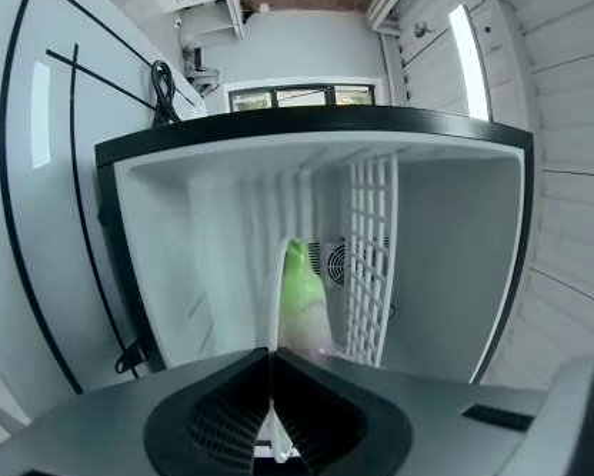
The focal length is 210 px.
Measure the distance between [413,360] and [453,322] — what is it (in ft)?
0.392

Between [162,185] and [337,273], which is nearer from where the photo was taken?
[162,185]

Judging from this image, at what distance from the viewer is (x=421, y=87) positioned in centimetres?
242.3

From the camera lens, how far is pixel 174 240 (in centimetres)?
23.5

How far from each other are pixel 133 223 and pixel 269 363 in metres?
0.155

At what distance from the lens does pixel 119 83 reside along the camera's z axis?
0.183 meters

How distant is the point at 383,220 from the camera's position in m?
0.264

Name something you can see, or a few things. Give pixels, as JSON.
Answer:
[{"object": "wire shelf", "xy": [374, 250]}]

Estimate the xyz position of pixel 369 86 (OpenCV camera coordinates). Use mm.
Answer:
(1173, -2329, 2953)

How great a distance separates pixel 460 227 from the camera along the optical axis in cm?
30.0

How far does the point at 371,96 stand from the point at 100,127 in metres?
3.801

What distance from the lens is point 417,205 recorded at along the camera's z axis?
392 millimetres

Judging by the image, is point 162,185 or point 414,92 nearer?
point 162,185

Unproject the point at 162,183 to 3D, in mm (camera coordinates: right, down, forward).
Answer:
(-147, -61, 206)

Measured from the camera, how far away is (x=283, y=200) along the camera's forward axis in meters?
0.385

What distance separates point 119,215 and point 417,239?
0.467 meters

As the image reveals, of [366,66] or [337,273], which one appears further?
[366,66]

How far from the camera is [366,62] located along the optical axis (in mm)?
2638
